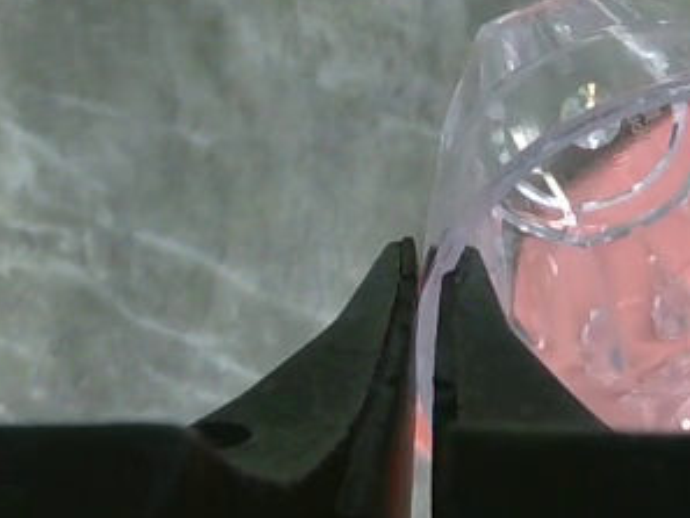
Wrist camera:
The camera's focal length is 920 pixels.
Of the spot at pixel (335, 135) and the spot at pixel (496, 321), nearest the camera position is the spot at pixel (496, 321).
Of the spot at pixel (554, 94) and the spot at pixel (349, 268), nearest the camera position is the spot at pixel (554, 94).
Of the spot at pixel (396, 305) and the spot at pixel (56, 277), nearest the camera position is the spot at pixel (396, 305).
